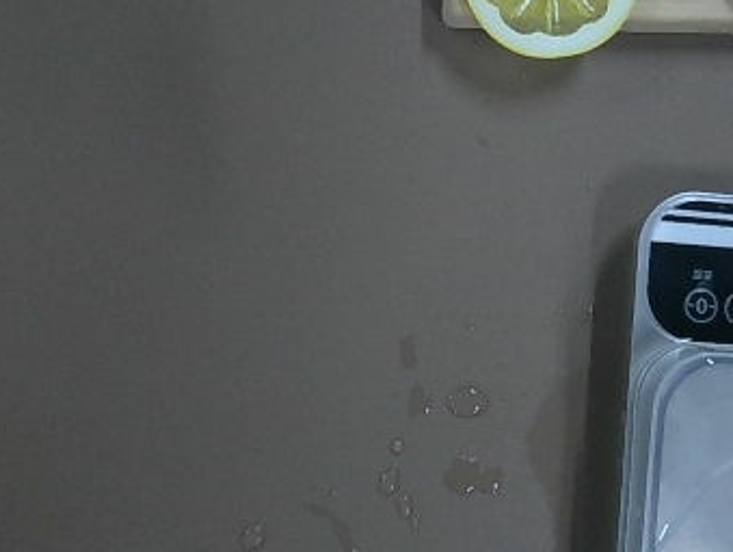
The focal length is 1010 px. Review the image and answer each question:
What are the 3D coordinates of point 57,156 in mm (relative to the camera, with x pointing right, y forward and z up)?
(-99, 338, 38)

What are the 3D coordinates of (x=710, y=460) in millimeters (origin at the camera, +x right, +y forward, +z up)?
(111, 317, -60)

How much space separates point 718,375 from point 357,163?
0.139 meters

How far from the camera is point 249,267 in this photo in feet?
1.124

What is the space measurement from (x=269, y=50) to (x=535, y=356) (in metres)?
0.138

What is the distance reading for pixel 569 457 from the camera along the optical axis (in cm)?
35.1

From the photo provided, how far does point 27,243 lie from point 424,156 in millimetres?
131

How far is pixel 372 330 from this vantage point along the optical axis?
34.6 cm

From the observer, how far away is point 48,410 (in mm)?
339

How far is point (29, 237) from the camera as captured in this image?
1.108 feet

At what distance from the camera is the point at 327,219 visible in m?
0.344

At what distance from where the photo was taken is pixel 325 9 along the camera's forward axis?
342 mm

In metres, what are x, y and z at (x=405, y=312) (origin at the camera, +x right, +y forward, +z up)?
(0.013, 0.346, -0.013)

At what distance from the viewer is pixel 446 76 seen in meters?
0.345

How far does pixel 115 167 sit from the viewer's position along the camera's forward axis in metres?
0.339

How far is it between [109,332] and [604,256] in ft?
0.554

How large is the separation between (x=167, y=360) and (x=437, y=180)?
0.353 ft

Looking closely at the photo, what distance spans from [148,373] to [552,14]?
17.7 centimetres
